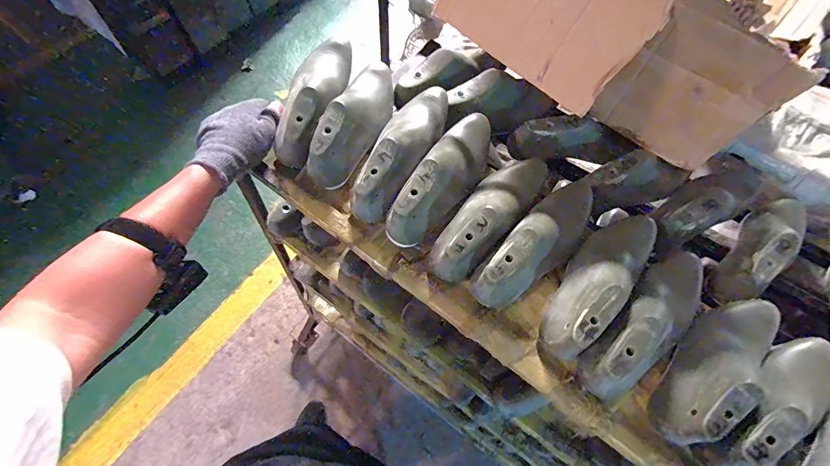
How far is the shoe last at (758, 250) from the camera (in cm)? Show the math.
Endpoints: (792, 199), (730, 301)
Actual size ~ 18.0 cm
Size in pixels = sqrt((792 - 730)**2 + (301 - 199)**2) = 119 px
Focal length ~ 390 px
Depth = focal length * actual size / size in pixels = 390 * 18.0 / 119 = 59.0 cm
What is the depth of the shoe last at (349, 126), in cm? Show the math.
Endpoints: (389, 67), (313, 182)
Actual size ~ 19.9 cm
Size in pixels = sqrt((389 - 313)**2 + (182 - 67)**2) = 138 px
Depth = focal length * actual size / size in pixels = 390 * 19.9 / 138 = 56.2 cm
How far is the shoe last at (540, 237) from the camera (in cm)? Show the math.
Endpoints: (592, 189), (482, 305)
Actual size ~ 20.7 cm
Size in pixels = sqrt((592 - 482)**2 + (305 - 189)**2) = 160 px
Depth = focal length * actual size / size in pixels = 390 * 20.7 / 160 = 50.5 cm
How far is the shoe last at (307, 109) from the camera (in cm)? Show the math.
Endpoints: (346, 40), (279, 162)
Actual size ~ 19.6 cm
Size in pixels = sqrt((346 - 279)**2 + (162 - 40)**2) = 139 px
Depth = focal length * actual size / size in pixels = 390 * 19.6 / 139 = 55.0 cm
